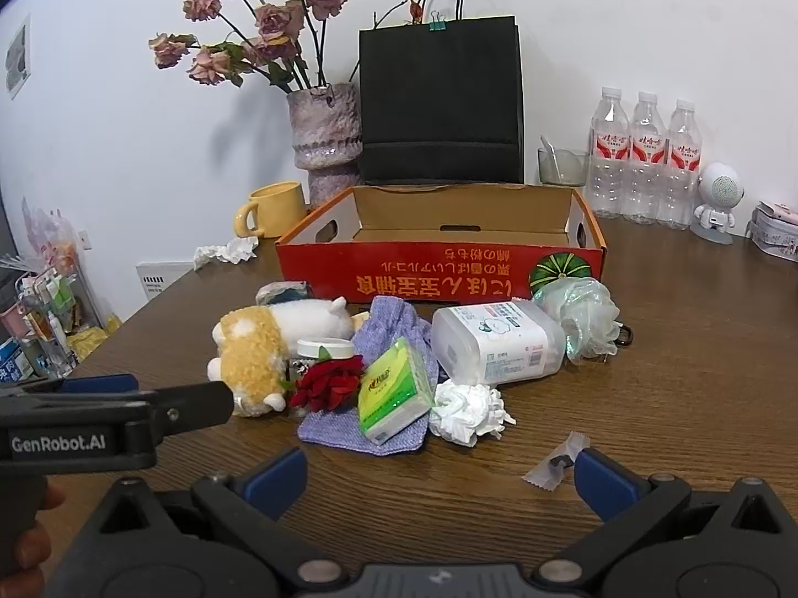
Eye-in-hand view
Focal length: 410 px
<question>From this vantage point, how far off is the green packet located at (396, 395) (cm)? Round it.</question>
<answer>25</answer>
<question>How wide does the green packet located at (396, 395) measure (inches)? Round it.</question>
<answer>2</answer>
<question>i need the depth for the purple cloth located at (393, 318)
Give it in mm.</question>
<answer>333</answer>
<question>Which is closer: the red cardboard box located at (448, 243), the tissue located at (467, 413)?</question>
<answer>tissue</answer>
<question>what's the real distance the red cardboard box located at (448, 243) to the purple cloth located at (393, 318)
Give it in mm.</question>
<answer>90</answer>
